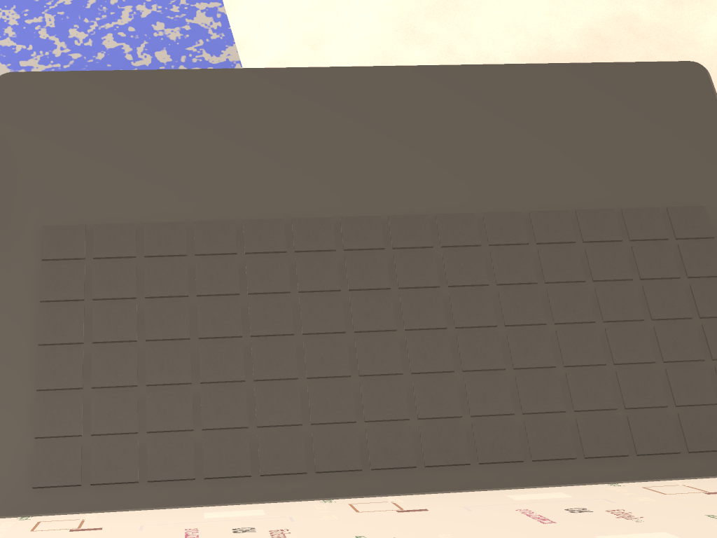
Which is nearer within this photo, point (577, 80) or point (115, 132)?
point (115, 132)

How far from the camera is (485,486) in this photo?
1.545 feet

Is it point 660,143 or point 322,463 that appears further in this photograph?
point 660,143

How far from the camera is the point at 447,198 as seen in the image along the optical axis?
0.547 m

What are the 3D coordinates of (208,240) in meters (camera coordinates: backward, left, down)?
(-0.523, 0.057, -0.011)

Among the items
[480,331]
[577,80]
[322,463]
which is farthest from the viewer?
[577,80]

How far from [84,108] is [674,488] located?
27.9 centimetres

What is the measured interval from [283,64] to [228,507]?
23.1 cm

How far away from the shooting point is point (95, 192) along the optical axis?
1.751 feet

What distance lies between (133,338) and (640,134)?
23.1cm

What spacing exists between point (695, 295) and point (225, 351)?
182 millimetres

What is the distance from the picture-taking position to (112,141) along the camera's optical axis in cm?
55.0

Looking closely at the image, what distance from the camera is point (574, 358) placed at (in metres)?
0.505

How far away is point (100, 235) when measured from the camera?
1.707 ft

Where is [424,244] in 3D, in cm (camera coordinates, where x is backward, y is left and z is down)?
(-53.1, -2.6, -1.0)

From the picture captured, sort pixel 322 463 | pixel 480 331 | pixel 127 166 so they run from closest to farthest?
pixel 322 463
pixel 480 331
pixel 127 166

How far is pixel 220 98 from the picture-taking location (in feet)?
1.867

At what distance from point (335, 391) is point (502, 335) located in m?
0.068

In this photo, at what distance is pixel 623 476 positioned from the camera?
1.568ft

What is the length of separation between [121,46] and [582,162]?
8.12 inches

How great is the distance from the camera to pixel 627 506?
0.405 m

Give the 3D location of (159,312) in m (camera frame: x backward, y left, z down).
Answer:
(-0.502, 0.073, 0.016)
